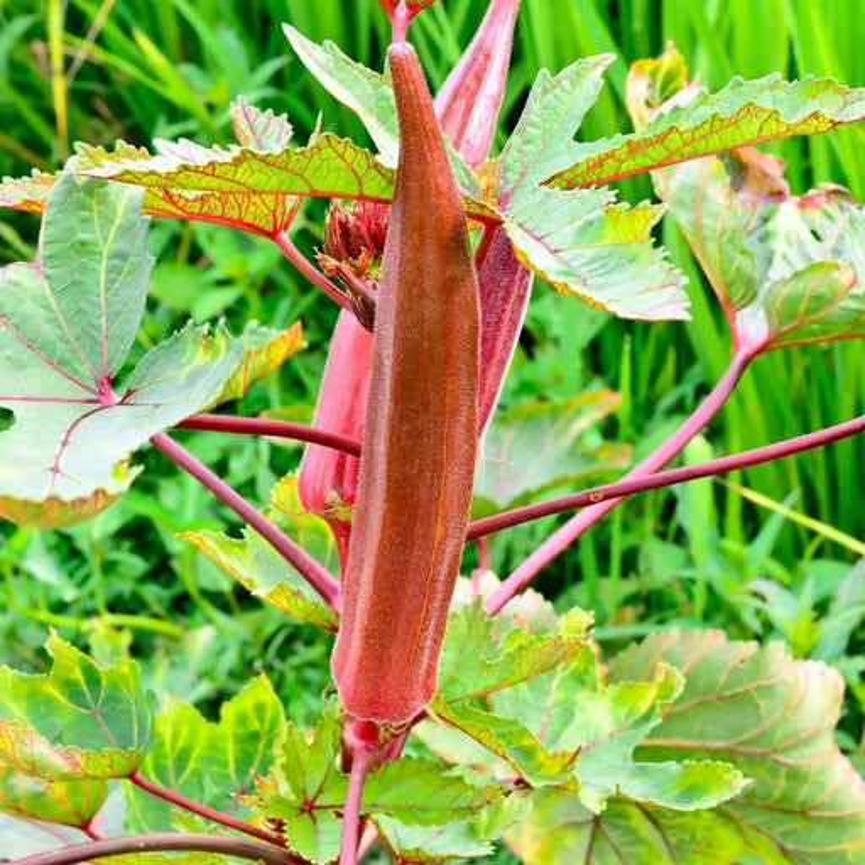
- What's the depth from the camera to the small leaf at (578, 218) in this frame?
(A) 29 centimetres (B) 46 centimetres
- B
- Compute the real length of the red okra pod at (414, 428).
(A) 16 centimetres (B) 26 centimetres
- A
